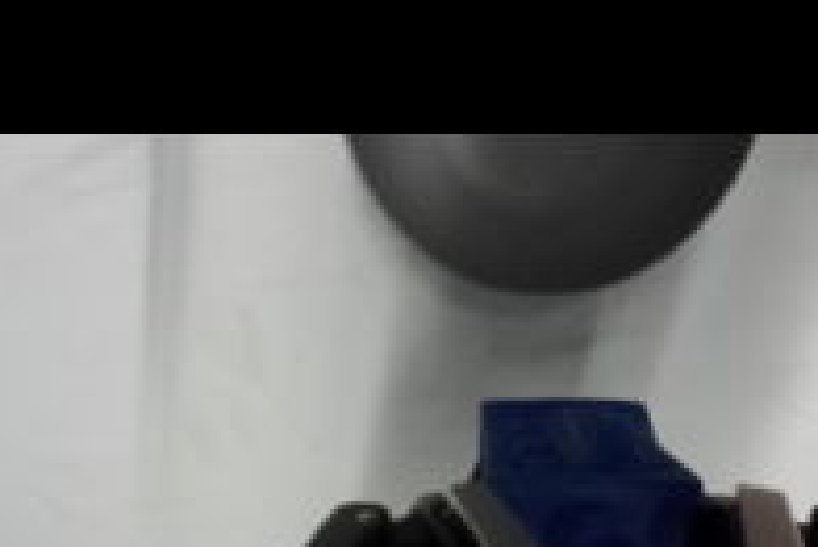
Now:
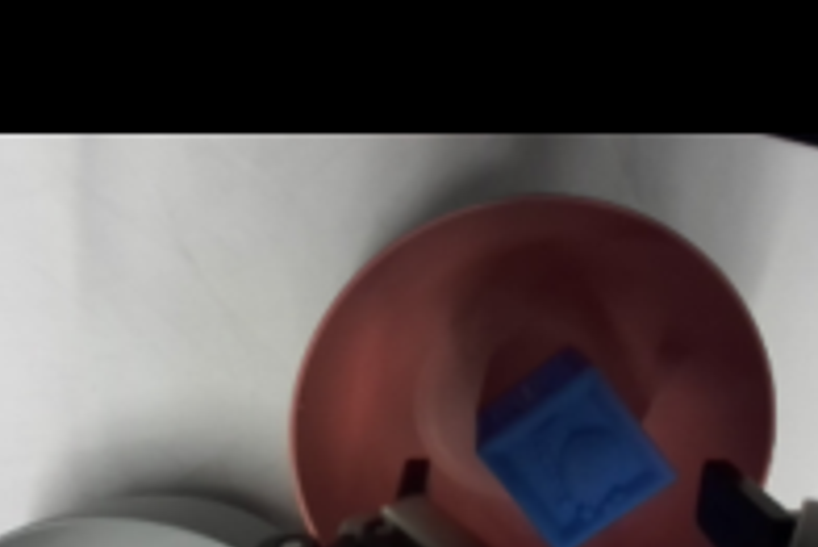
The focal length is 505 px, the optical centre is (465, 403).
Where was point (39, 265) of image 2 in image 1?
out of view
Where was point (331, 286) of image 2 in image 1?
out of view
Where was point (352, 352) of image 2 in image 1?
out of view
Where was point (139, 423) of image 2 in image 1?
out of view
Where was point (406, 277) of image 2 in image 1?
out of view
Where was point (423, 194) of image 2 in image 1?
out of view
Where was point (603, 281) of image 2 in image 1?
out of view
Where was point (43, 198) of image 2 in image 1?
out of view
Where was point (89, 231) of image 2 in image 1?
out of view
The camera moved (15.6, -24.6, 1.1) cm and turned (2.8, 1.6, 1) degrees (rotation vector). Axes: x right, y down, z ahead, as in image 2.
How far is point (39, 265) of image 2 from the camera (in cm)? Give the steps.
Match in image 1: out of view, so can't triangulate
Estimated depth ≈ 21.6 cm
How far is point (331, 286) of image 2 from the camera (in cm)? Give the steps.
Match in image 1: out of view, so can't triangulate
Estimated depth ≈ 22.3 cm
